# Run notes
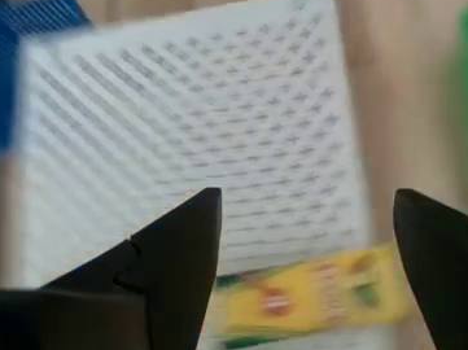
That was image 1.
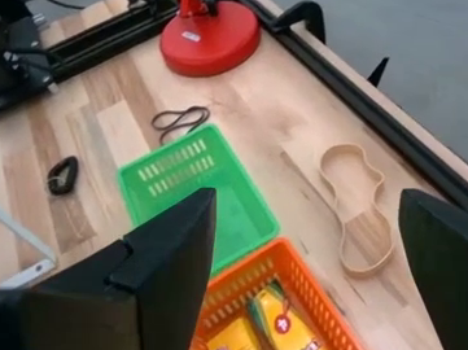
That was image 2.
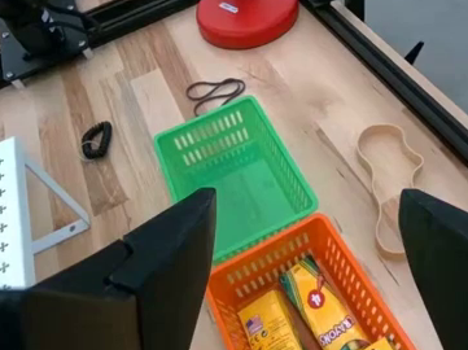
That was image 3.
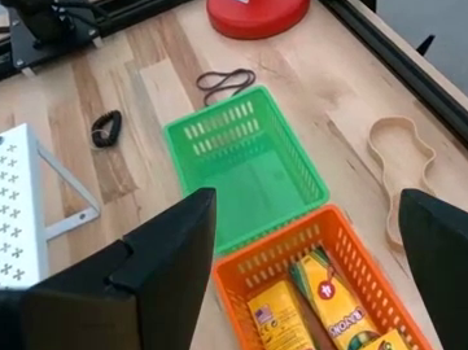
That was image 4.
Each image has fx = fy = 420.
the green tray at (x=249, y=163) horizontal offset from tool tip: 3.2 centimeters to the left
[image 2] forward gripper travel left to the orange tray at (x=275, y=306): 18.1 centimeters
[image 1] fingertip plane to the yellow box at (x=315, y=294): 7.0 centimeters
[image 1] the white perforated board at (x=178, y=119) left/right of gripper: Left
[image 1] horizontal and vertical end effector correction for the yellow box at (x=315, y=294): 1.2 centimeters to the right; 9.2 centimeters down
